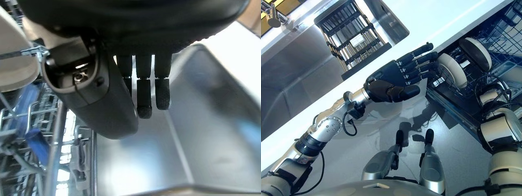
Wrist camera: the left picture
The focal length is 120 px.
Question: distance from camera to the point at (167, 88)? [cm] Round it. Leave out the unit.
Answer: 13

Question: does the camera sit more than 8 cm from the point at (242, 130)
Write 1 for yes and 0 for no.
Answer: 1

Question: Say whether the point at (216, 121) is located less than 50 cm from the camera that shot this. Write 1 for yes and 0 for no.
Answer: 1

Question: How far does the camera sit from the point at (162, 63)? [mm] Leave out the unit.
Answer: 121

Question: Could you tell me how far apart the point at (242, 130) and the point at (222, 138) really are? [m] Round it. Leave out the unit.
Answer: 0.03

